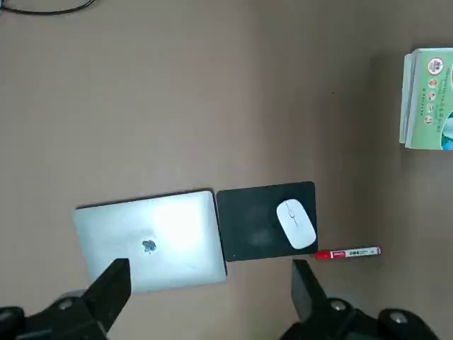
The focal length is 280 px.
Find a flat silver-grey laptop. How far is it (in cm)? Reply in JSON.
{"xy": [148, 239], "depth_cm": 59.0}
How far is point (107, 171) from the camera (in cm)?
57.5
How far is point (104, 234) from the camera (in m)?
0.590
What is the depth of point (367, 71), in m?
0.537
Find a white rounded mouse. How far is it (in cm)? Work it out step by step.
Pixel: (296, 222)
Opposite edges: (284, 200), (307, 246)
Span in pixels = sqrt((307 - 284)**2 + (246 - 200)**2) = 51 px
Actual span ~ 11.2 cm
Distance from the camera = focal length * actual span / span in pixels = 280 * 11.2 / 51 = 61.5 cm
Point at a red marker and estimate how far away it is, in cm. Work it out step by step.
Pixel: (347, 252)
Opposite edges: (315, 256), (380, 250)
Span in pixels = sqrt((380 - 315)**2 + (256 - 250)**2) = 65 px
Actual span ~ 14.3 cm
Distance from the camera = focal length * actual span / span in pixels = 280 * 14.3 / 65 = 61.6 cm
